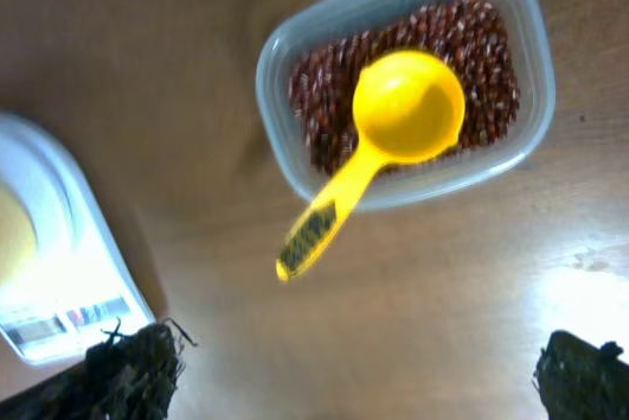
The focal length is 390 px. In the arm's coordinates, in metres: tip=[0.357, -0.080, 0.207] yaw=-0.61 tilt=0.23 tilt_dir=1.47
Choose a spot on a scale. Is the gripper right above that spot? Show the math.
Scale: at (62, 290)
Where the gripper would land: (396, 190)
Offset right in the image ≈ -0.295 m
Offset up in the image ≈ -0.095 m
Image right, in the arm's axes = (cos(yaw), sin(yaw)) = (cos(-0.61), sin(-0.61)) = (0.820, -0.573)
Image up, in the arm's axes = (-sin(yaw), cos(yaw)) = (0.573, 0.820)
Move = offset right * image right + offset up * image up = -0.295 * (0.820, -0.573) + (-0.095) * (0.573, 0.820) = (-0.296, 0.091) m
New position = tip + move = (0.357, -0.080) + (-0.296, 0.091) = (0.061, 0.011) m
Length of the move = sqrt((-0.296)^2 + 0.091^2) = 0.310 m
Lined up (within 0.02 m)? 0.310 >= 0.02, so no
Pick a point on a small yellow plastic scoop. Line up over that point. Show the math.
Small yellow plastic scoop: at (409, 105)
Where the gripper would land: (396, 190)
Offset right in the image ≈ 0.008 m
Offset up in the image ≈ 0.063 m
Image right, in the arm's axes = (cos(yaw), sin(yaw)) = (cos(-0.61), sin(-0.61)) = (0.820, -0.573)
Image up, in the arm's axes = (-sin(yaw), cos(yaw)) = (0.573, 0.820)
Move = offset right * image right + offset up * image up = 0.008 * (0.820, -0.573) + 0.063 * (0.573, 0.820) = (0.043, 0.047) m
New position = tip + move = (0.357, -0.080) + (0.043, 0.047) = (0.400, -0.033) m
Length of the move = sqrt(0.043^2 + 0.047^2) = 0.064 m
Lined up before the move (within 0.02 m)? 0.064 >= 0.02, so no
